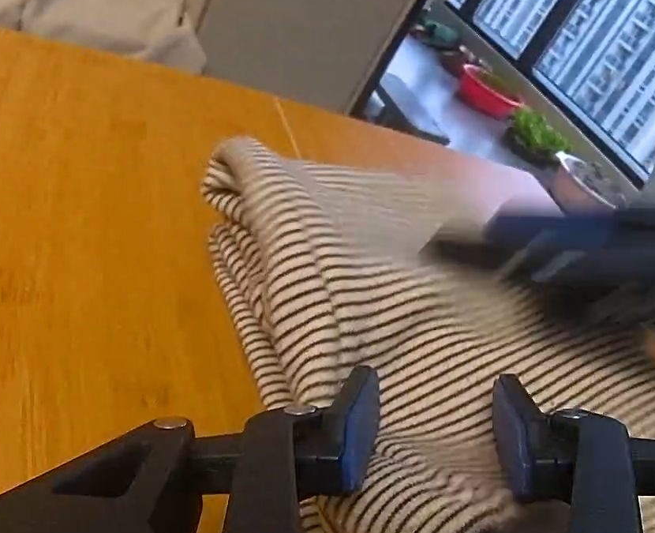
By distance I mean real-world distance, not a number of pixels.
Q: Kindly provide the distance between the spot at pixel 96,358 and the spot at pixel 584,23. A rough figure will do.
A: roughly 3.0 m
Q: What's the 3D distance the spot at pixel 586,167 to the spot at pixel 326,26? A rough figure will do.
A: roughly 1.9 m
Q: Identify whichever of the spot at pixel 96,358 and the spot at pixel 508,76 lies farther from the camera.
A: the spot at pixel 508,76
